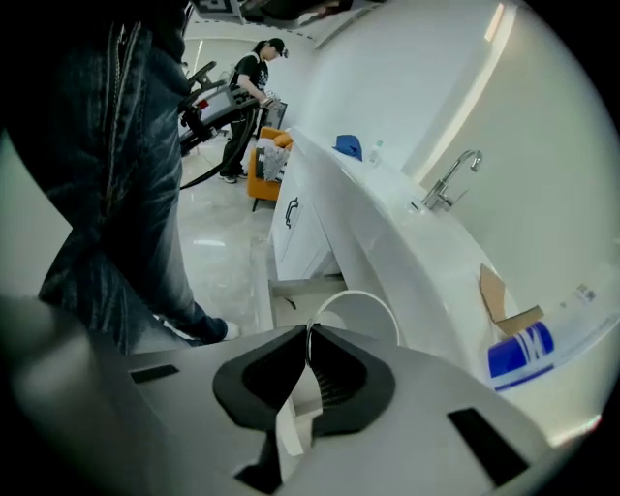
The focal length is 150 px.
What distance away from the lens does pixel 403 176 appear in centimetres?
57.9

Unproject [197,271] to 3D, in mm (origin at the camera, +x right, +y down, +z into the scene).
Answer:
(-700, 119, 771)

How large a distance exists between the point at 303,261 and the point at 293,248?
0.392 ft

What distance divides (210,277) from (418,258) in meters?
0.98

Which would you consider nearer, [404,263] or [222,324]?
[404,263]

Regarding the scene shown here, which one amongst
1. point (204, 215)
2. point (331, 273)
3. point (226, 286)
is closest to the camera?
point (331, 273)

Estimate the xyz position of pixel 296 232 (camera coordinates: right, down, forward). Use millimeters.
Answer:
(-45, -71, 515)

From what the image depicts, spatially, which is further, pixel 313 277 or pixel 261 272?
pixel 313 277

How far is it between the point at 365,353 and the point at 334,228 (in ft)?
0.83

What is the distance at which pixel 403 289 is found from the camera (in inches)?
4.62

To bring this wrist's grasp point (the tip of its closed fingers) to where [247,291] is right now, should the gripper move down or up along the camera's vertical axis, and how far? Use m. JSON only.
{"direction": "down", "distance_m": 0.179}

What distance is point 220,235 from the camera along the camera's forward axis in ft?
3.24

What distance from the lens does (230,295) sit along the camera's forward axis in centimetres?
76.7

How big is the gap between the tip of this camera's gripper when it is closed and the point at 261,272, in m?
0.14

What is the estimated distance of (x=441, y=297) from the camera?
0.09m

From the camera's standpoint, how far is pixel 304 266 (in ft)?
1.45

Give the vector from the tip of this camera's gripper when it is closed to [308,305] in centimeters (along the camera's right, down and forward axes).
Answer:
(0.4, 7.8, 23.9)

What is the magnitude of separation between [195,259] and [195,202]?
63.3 cm

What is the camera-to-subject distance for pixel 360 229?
172mm

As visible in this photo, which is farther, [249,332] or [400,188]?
[249,332]

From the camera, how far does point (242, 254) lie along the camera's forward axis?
96.3cm

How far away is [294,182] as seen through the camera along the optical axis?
57.2 cm

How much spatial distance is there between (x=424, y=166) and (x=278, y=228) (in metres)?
0.88

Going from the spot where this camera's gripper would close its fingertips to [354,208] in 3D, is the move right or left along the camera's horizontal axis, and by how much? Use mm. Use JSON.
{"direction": "right", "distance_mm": 66}

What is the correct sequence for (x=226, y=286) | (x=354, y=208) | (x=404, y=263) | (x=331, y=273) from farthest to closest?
(x=226, y=286)
(x=331, y=273)
(x=354, y=208)
(x=404, y=263)

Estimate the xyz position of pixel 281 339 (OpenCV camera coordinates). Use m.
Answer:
(-0.017, 0.052, 0.079)

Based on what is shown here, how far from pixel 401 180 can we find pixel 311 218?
0.51 m
